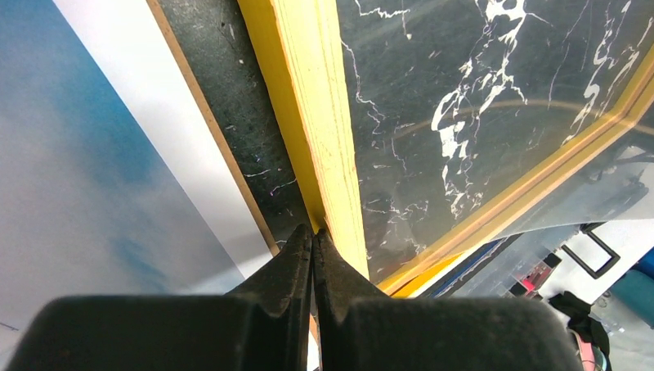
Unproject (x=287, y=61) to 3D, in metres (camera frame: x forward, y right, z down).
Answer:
(0.091, -0.010, -0.032)

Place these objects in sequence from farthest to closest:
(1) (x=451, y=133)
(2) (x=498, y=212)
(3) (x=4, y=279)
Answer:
(2) (x=498, y=212), (1) (x=451, y=133), (3) (x=4, y=279)

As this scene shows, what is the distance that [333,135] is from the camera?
11.8 cm

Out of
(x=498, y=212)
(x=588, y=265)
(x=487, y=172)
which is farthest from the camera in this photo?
(x=588, y=265)

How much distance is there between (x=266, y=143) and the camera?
117mm

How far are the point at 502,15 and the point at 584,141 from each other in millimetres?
243

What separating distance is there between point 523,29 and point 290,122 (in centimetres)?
12.7

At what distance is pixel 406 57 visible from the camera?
13.1 cm

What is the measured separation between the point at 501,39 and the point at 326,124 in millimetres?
102

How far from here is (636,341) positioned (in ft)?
6.975

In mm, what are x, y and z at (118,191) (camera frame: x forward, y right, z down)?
(91, -55, 2)

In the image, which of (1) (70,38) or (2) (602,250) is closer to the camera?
(1) (70,38)

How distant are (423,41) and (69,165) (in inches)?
4.67

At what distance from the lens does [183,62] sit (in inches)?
3.29

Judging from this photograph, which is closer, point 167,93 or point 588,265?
point 167,93

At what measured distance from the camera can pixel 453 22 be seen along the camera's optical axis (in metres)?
0.134

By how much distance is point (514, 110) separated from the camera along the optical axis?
21.2 cm

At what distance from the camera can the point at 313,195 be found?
0.133m

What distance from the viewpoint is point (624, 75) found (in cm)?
29.2

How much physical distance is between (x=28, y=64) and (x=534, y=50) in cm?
20.6

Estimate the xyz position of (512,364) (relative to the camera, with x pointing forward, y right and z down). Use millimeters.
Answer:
(30, 16, 15)

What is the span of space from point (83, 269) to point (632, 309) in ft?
9.504

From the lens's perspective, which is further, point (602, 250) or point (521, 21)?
point (602, 250)
